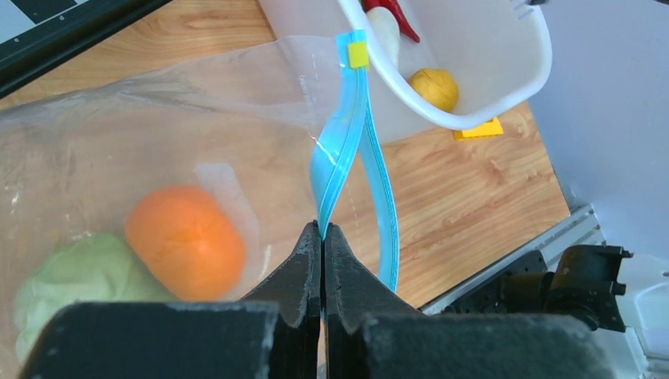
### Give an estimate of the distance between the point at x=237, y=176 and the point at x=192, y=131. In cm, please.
5.9 centimetres

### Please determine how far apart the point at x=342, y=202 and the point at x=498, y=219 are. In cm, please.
26.5 centimetres

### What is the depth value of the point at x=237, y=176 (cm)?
36.6 centimetres

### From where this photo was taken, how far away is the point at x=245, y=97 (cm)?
38.9 centimetres

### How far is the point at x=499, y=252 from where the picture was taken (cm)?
54.0 centimetres

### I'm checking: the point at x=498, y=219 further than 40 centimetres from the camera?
Yes

